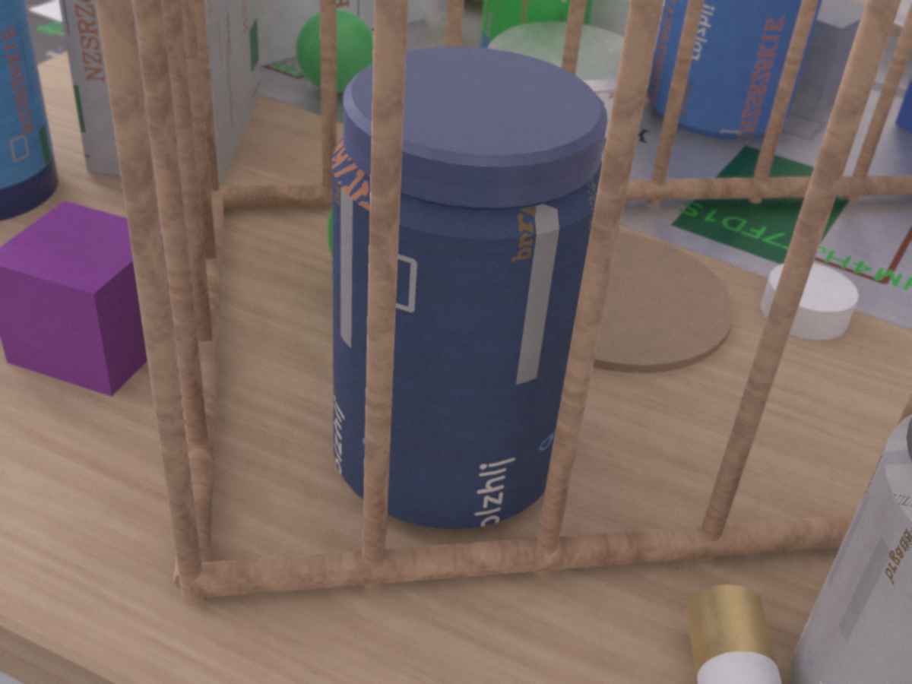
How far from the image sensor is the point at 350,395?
0.300 metres

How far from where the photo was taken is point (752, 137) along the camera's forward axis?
550 mm

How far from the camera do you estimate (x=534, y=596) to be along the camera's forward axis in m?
0.302

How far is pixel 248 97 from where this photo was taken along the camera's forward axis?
51.9 centimetres

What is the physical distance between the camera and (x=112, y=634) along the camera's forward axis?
282 millimetres

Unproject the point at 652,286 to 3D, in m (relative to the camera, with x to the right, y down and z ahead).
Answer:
(0.081, -0.023, 0.427)

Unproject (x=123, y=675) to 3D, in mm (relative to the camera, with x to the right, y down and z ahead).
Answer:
(-87, 87, 272)

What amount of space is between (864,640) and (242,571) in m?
0.161

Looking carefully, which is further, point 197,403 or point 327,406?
point 327,406

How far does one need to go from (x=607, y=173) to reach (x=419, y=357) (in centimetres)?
7.6

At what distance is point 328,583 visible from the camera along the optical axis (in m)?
0.292

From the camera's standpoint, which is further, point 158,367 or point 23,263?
point 23,263

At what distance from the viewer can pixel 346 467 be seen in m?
0.320

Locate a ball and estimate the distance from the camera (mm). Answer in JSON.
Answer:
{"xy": [347, 49], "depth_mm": 532}

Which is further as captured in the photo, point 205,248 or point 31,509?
point 205,248

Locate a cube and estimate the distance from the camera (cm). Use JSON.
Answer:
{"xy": [73, 299], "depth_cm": 33.6}

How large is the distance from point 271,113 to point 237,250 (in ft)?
0.426

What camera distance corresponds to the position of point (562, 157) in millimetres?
247

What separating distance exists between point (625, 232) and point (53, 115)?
289 mm
